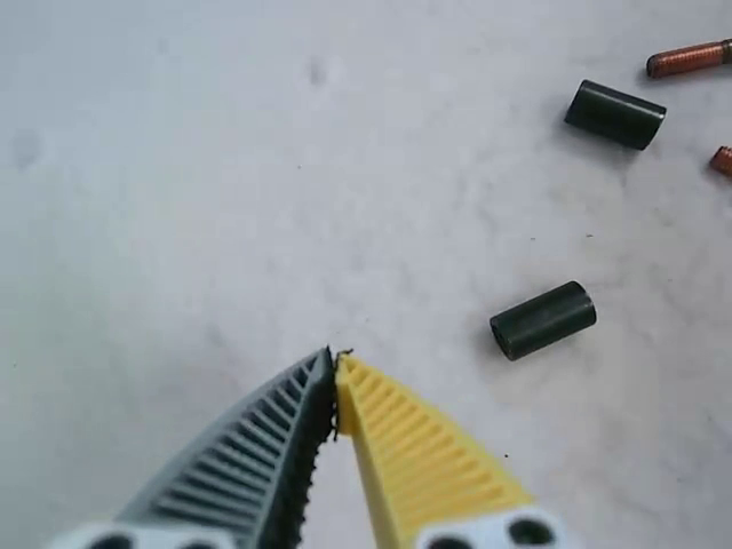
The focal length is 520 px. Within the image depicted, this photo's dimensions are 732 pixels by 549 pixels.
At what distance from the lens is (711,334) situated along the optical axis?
18.9 cm

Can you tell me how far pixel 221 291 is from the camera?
219 millimetres

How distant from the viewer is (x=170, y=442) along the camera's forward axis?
0.202 m

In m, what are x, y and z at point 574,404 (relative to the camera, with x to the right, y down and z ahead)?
(0.075, 0.046, 0.188)

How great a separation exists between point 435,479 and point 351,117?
18.4 centimetres

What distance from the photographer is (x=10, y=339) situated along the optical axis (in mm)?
224

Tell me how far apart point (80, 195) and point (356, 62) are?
144 mm

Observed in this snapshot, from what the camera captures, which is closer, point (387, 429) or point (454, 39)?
point (387, 429)

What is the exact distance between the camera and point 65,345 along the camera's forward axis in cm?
22.0

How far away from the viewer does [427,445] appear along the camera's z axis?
9.8cm

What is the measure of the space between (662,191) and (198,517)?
207mm

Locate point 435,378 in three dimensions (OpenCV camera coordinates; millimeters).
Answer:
(26, 39, 197)

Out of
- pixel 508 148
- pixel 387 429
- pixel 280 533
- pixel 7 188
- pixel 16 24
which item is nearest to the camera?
pixel 280 533

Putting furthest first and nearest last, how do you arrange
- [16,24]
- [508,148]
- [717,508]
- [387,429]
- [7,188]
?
[16,24]
[7,188]
[508,148]
[717,508]
[387,429]

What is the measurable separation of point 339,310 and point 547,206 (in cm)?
9.6

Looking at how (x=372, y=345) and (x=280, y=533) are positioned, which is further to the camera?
(x=372, y=345)

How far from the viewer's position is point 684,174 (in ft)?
0.687

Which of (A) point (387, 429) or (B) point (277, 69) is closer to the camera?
(A) point (387, 429)

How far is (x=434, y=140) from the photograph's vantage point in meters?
0.229

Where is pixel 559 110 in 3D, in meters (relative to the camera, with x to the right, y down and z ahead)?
(0.084, -0.072, 0.225)

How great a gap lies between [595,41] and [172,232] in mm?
209

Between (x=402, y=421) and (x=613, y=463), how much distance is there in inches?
4.50

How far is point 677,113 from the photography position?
218 millimetres
